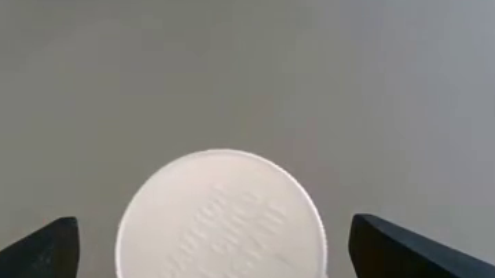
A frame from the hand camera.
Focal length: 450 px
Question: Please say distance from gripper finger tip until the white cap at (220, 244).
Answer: About 1.7 centimetres from the white cap at (220, 244).

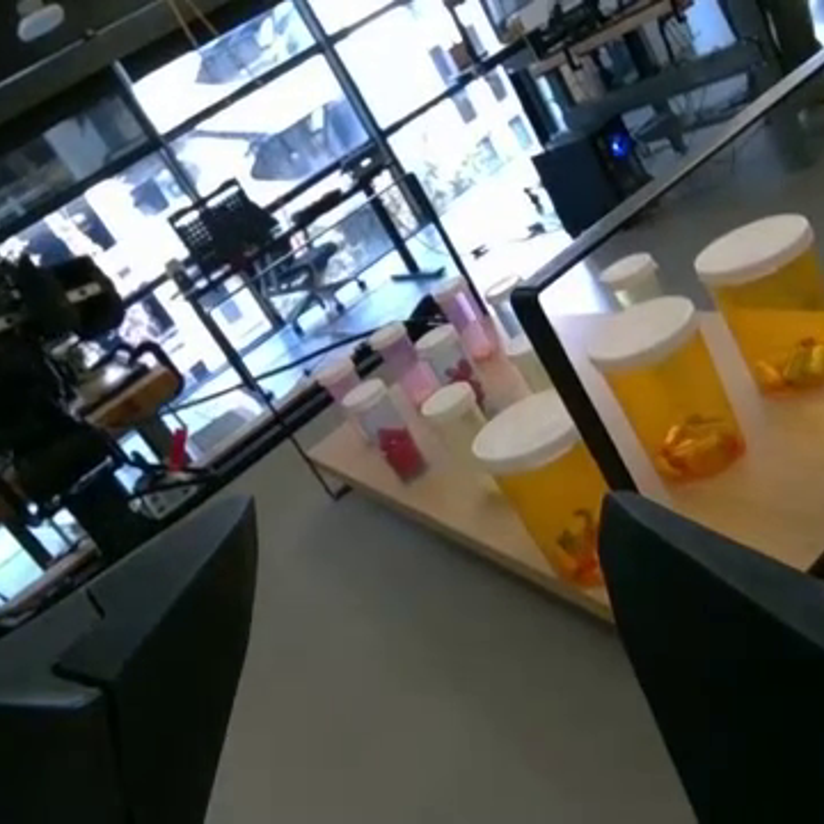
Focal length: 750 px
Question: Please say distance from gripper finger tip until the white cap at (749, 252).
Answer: About 25.5 centimetres from the white cap at (749, 252).

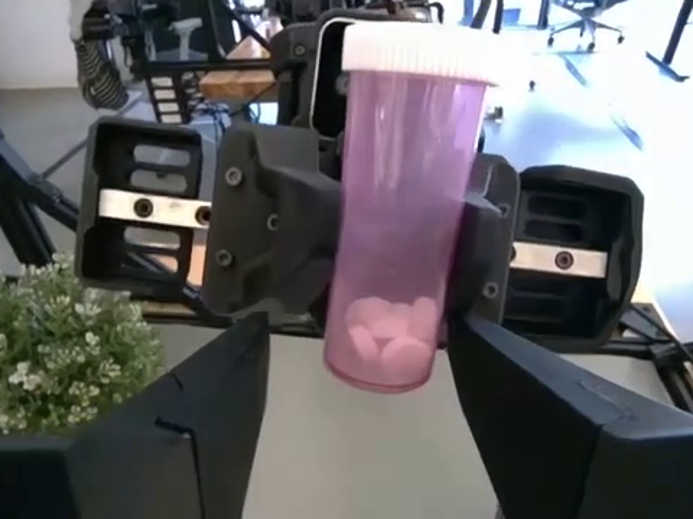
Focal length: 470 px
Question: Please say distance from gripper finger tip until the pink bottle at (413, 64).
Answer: About 5.9 centimetres from the pink bottle at (413, 64).

